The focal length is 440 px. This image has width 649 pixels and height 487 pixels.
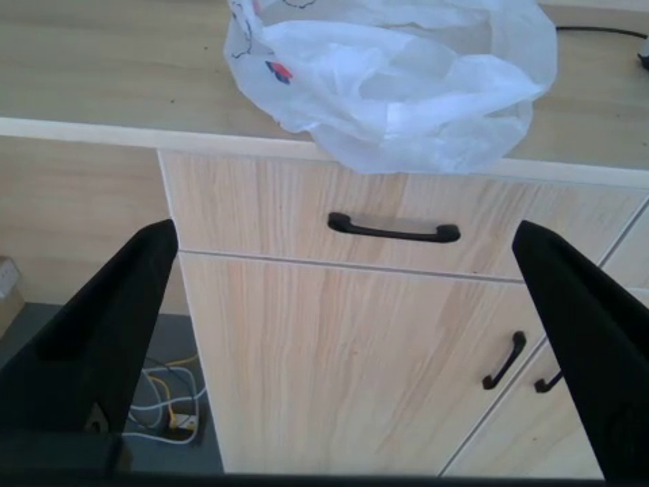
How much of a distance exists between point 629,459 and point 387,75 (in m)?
0.28

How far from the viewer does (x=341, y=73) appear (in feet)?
1.01

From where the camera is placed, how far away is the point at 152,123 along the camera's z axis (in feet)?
1.26

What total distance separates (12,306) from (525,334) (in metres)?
1.35

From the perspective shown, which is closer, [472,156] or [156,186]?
[472,156]

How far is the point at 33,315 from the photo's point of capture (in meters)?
1.30

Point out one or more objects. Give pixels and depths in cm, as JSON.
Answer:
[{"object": "cabinet drawer", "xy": [290, 202], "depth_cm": 42.1}, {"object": "white plastic shopping bag", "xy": [396, 68], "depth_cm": 30.8}]

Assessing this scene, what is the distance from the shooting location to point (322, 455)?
2.722 feet

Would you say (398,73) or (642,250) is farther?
(642,250)

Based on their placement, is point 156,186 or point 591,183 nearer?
point 591,183

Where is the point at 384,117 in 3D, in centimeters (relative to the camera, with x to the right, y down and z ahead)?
(4.0, -8.5, 30.1)

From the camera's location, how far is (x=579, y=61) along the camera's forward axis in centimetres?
55.3

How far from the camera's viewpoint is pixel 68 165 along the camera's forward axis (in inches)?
36.58

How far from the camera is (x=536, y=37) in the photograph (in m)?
0.40

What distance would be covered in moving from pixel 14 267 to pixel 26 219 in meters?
0.20

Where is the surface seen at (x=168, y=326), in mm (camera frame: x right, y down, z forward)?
(-452, 242, 1255)

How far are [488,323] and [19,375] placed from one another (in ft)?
1.75

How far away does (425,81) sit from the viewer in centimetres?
30.8
